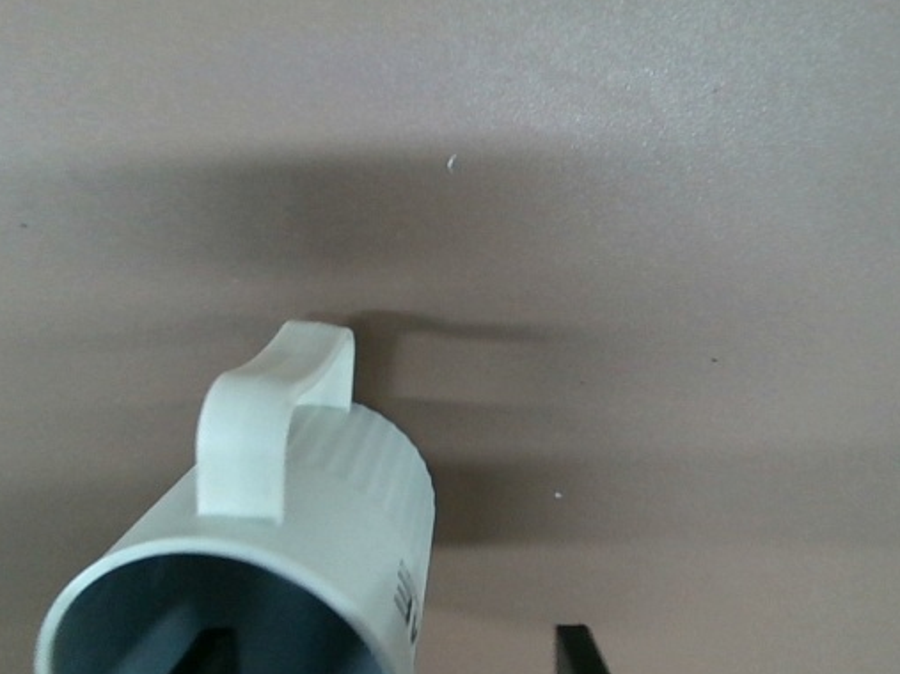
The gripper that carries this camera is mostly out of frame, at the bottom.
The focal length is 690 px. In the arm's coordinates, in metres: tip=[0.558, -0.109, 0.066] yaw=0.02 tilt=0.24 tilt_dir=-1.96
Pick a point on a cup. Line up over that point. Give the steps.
Cup: pixel (290, 541)
Spot straight below the gripper: (397, 648)
Error right in the image ~ -0.020 m
Error up in the image ~ 0.034 m
Image right, in the arm's axes = (cos(yaw), sin(yaw)) = (cos(0.02), sin(0.02)) = (1.000, 0.020)
Image up, in the arm's axes = (-sin(yaw), cos(yaw)) = (-0.020, 1.000)
Move = error right * image right + error up * image up = -0.020 * (1.000, 0.020) + 0.034 * (-0.020, 1.000) = (-0.021, 0.034) m
New position = tip + move = (0.558, -0.109) + (-0.021, 0.034) = (0.537, -0.075) m
Distance to move = sqrt((-0.021)**2 + 0.034**2) = 0.040 m
Already lined up (within 0.02 m)? 0.040 >= 0.02, so no
